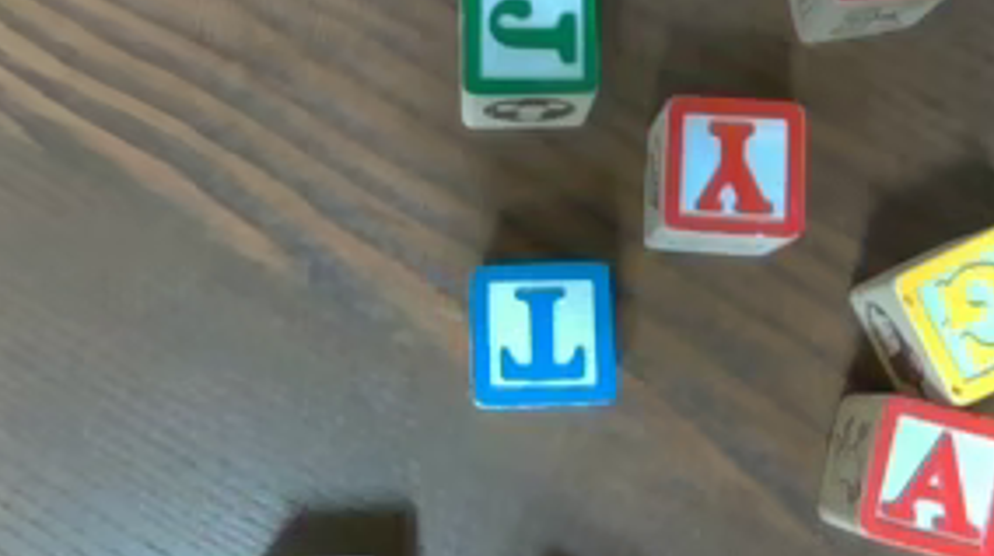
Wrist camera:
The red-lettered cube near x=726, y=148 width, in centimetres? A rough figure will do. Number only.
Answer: 3
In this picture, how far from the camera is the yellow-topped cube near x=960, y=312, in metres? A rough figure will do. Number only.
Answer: 0.24
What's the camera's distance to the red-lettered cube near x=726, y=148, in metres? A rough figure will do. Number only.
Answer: 0.25
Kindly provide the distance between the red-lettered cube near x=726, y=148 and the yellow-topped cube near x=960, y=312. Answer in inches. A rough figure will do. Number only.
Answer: 2
